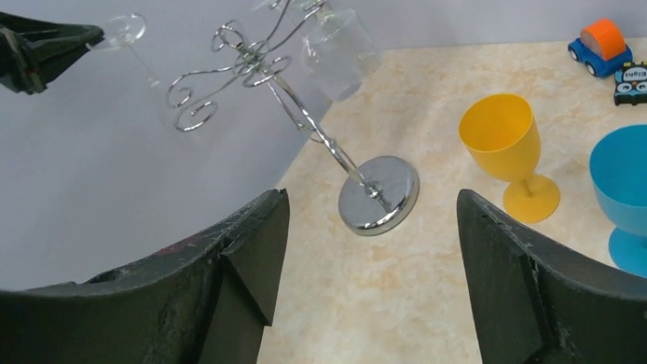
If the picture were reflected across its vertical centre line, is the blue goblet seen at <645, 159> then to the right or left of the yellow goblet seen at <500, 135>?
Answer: left
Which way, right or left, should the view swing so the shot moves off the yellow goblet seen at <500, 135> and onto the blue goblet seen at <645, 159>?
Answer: right
